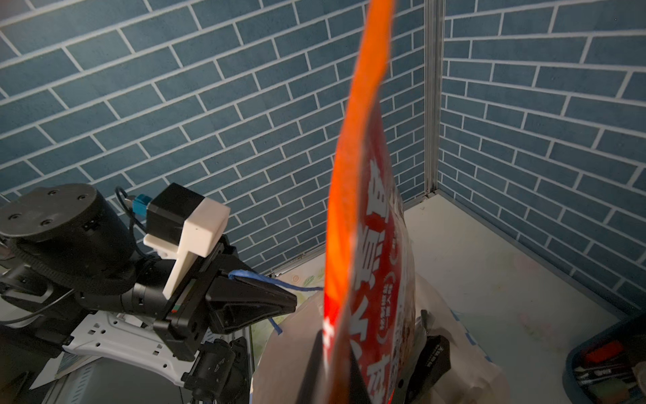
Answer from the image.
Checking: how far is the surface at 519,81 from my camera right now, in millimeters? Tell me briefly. Seen from the camera, the surface at 519,81 lies at a depth of 462 mm.
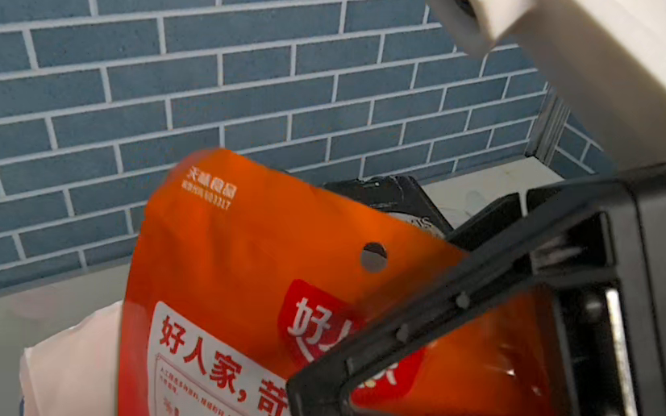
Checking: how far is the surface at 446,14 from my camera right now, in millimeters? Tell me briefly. Seen from the camera, the surface at 446,14 lies at a depth of 155 mm.
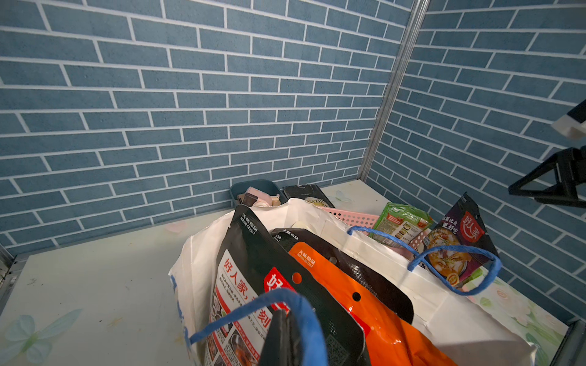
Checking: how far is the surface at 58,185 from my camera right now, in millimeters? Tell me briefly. Seen from the camera, the surface at 58,185 lies at a depth of 450 mm.
